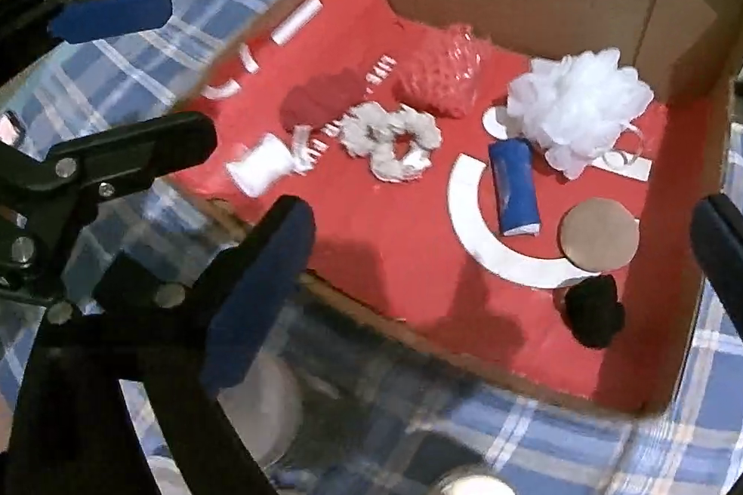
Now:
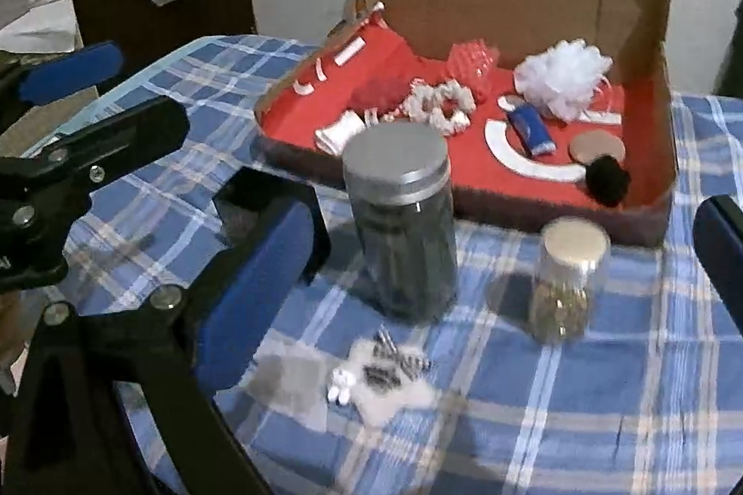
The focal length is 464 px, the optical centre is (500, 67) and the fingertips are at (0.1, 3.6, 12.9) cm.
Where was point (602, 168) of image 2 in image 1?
[588, 303]
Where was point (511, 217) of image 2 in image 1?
[442, 360]
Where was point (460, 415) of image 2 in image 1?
out of view
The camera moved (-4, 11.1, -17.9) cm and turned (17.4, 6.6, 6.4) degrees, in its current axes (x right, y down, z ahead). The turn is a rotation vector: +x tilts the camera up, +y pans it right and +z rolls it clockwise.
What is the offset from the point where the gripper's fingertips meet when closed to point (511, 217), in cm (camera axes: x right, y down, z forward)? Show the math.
Match in image 1: (442, 360)
Lens distortion: too large to triangulate
Depth ~ 33.7 cm
Right of the camera ~ 0.8 cm
Down from the camera ~ 11.3 cm
Offset = (right, down, depth) - fingertips = (0.8, 11.3, 33.7) - (0.1, 3.6, 12.9) = (0.7, 7.7, 20.8) cm
Would closing now pinch that exact spot? no
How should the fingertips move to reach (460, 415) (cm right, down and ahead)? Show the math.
Match in image 1: out of view, so can't triangulate
Depth ~ 20.7 cm
Right of the camera ~ -2.3 cm
Down from the camera ~ 19.7 cm
Offset = (right, down, depth) - fingertips = (-2.3, 19.7, 20.7) - (0.1, 3.6, 12.9) = (-2.4, 16.1, 7.8) cm
Would closing now pinch that exact spot? no
